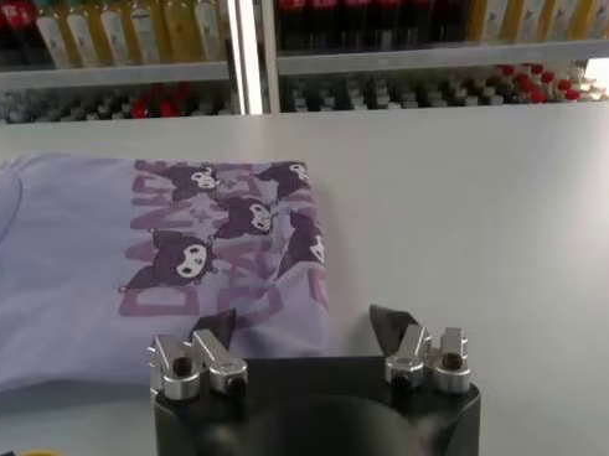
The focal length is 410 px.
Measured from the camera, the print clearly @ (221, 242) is 10.5 inches away.
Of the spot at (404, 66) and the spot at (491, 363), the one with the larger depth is the spot at (404, 66).
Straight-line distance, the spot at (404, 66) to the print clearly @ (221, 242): 31.8 inches.
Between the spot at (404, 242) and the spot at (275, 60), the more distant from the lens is the spot at (275, 60).
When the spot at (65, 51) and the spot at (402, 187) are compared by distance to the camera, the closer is the spot at (402, 187).
